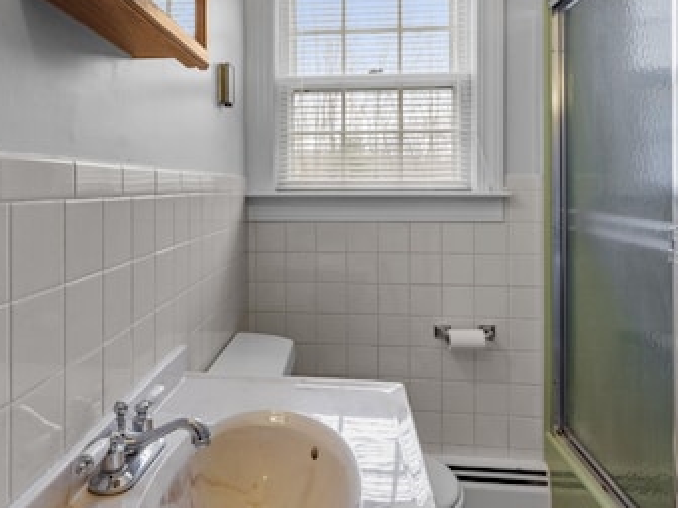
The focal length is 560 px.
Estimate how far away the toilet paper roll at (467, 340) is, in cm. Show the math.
Edge pixels: (448, 338), (487, 338)
True size ≈ 13.7 cm
Apparent size = 487 - 448 = 39 px
Distance from the camera = focal length * true size / apparent size = 560 * 13.7 / 39 = 196.7 cm
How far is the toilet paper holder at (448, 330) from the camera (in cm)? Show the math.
Edge pixels: (433, 335), (496, 334)
True size ≈ 22.6 cm
Apparent size = sqrt((496 - 433)^2 + (335 - 334)^2) = 63 px
Distance from the camera = focal length * true size / apparent size = 560 * 22.6 / 63 = 200.9 cm
